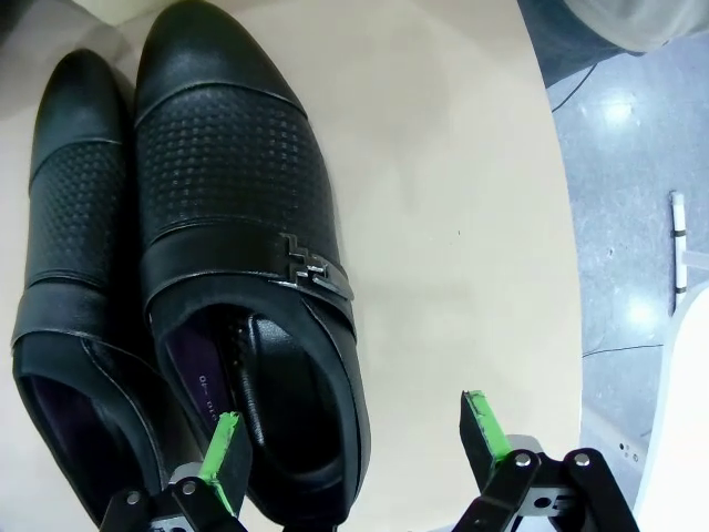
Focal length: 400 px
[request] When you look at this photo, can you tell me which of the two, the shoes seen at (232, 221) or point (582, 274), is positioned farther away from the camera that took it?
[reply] I think point (582, 274).
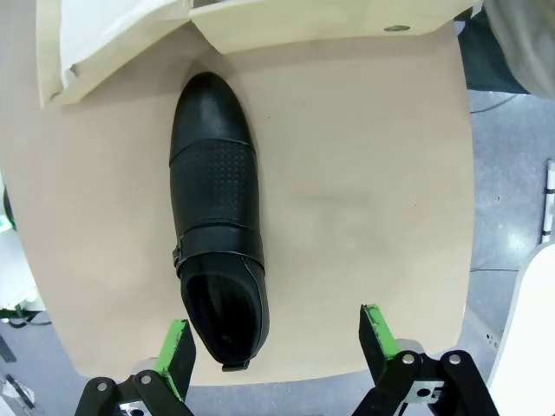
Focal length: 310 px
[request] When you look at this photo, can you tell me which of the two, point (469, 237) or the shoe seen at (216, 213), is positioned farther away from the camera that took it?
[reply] I think point (469, 237).
